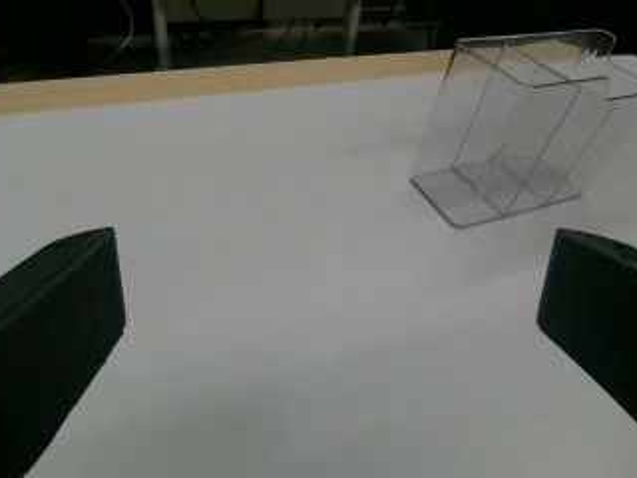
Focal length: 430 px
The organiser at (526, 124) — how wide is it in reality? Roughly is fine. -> I'd estimate 16 cm.
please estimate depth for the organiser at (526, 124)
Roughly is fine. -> Depth: 24 cm.
